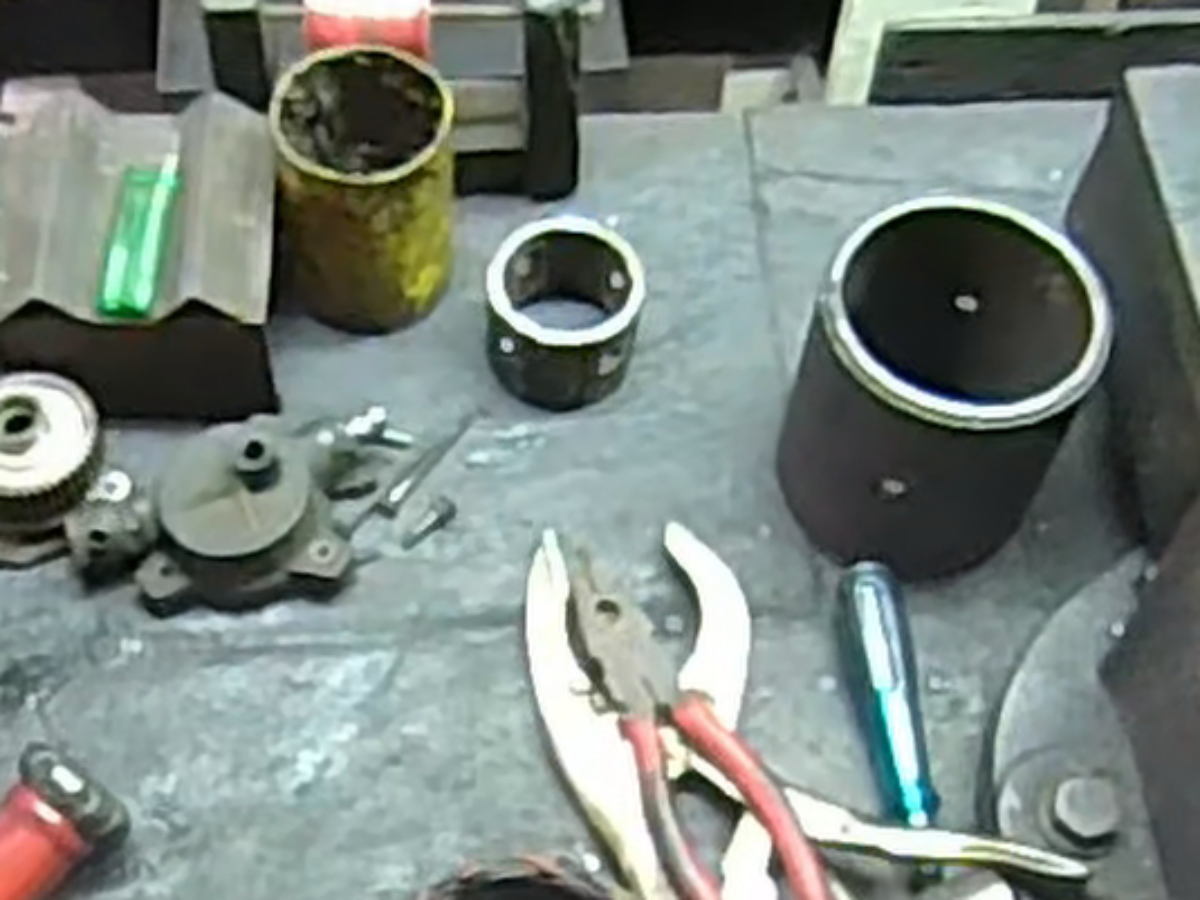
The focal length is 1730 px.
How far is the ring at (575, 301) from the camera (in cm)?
79.0
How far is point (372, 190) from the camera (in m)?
0.74
